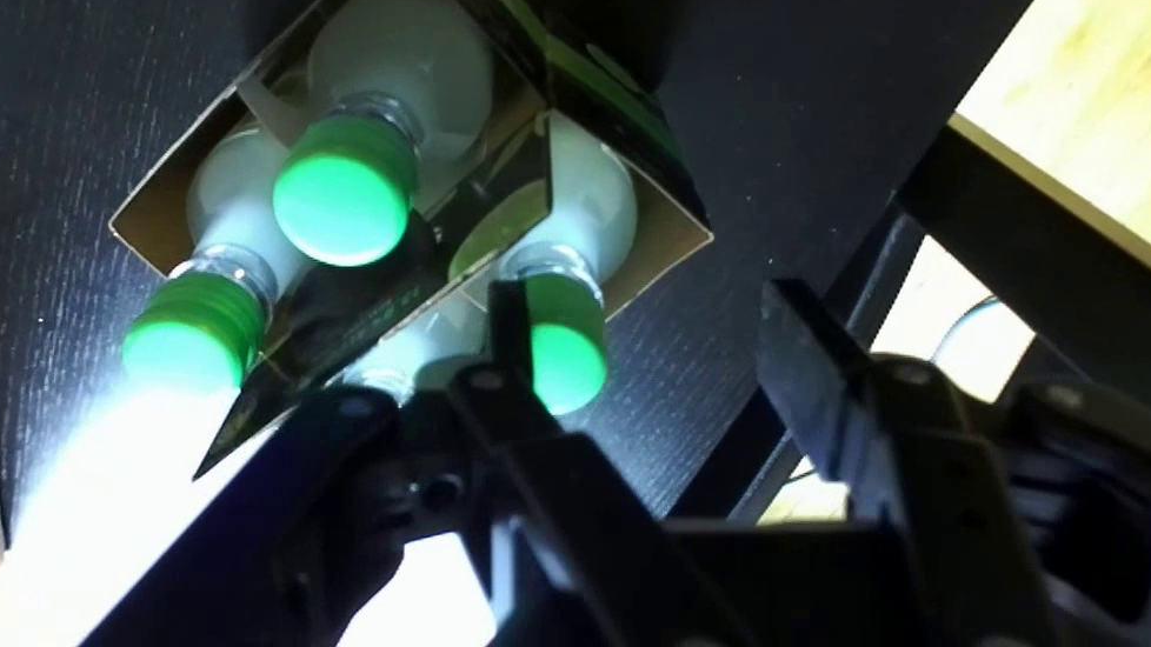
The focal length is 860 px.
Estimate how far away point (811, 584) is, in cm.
8.8
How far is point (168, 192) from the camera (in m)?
0.229
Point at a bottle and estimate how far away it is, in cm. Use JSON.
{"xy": [403, 60], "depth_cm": 19.6}
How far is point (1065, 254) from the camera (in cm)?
27.7
